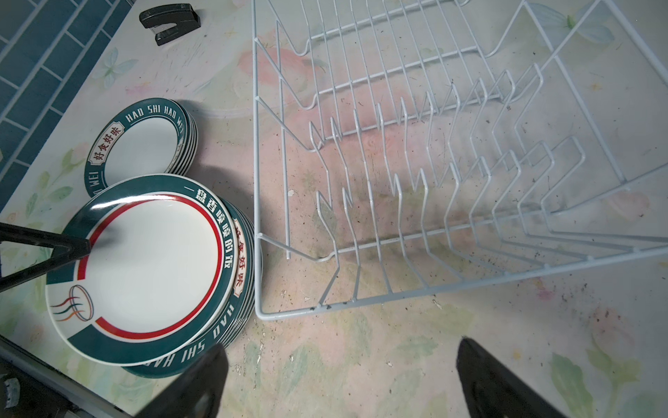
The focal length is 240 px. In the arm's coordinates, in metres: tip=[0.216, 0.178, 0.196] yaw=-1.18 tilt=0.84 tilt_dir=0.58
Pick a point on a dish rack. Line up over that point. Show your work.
Dish rack: at (499, 161)
Going straight down, the gripper lands at: (372, 326)
Gap right in the image: about 0.166 m
Gap up in the image: about 0.174 m
Image right, in the arm's axes = (cos(yaw), sin(yaw)) = (cos(-1.18), sin(-1.18)) = (0.381, -0.925)
Image up, in the arm's axes = (-sin(yaw), cos(yaw)) = (0.925, 0.381)
Move = gap right * image right + gap up * image up = 0.166 * (0.381, -0.925) + 0.174 * (0.925, 0.381) = (0.224, -0.087) m
Target = tip + move = (0.216, 0.178) + (0.224, -0.087) = (0.440, 0.091) m
Distance to move = sqrt(0.224^2 + (-0.087)^2) = 0.240 m
Lined up before moving (within 0.02 m)? 0.240 >= 0.02, so no
